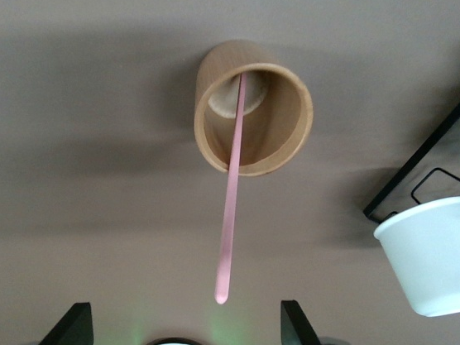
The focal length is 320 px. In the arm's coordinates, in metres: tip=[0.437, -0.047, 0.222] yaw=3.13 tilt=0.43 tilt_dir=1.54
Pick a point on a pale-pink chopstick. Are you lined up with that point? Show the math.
Pale-pink chopstick: at (227, 232)
Where the gripper would land: (197, 137)
Offset right in the image ≈ 0.024 m
Offset up in the image ≈ -0.001 m
Image right, in the arm's axes = (cos(yaw), sin(yaw)) = (cos(3.13), sin(3.13)) = (-1.000, 0.012)
Image up, in the arm's axes = (-sin(yaw), cos(yaw)) = (-0.012, -1.000)
Move = offset right × image right + offset up × image up = 0.024 × (-1.000, 0.012) + (-0.001) × (-0.012, -1.000) = (-0.024, 0.001) m
New position = tip + move = (0.437, -0.047) + (-0.024, 0.001) = (0.413, -0.046) m
Length of the move = √((-0.024)² + 0.001²) = 0.024 m
Lined up (within 0.02 m)? 0.024 ≥ 0.02, so no
